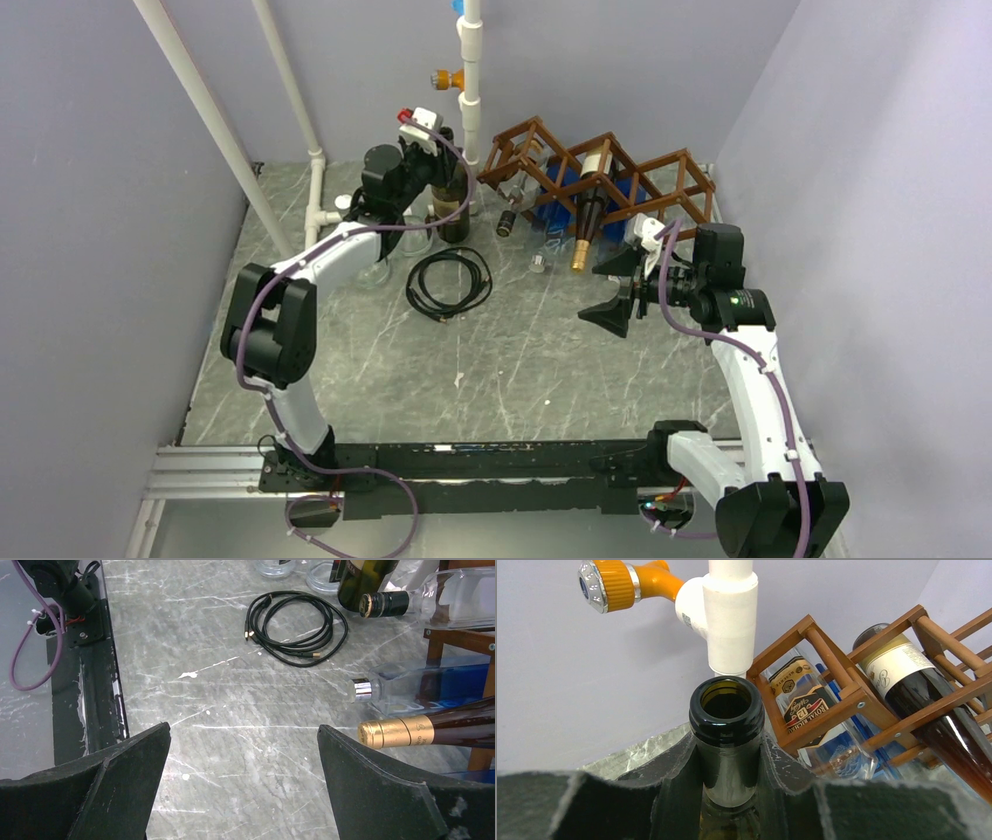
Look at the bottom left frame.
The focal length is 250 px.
Between the black cap at [385, 604] and the point at [146, 618], the more distant from the lens is the point at [146, 618].
Looking at the point at [393, 728] and the point at [437, 640], the one further back is the point at [437, 640].
The distance separating the point at [287, 628] and the black cap at [385, 604] is roughly 8.3 inches.
Along the camera's viewing axis, the point at [41, 798] is 2.4 inches out.
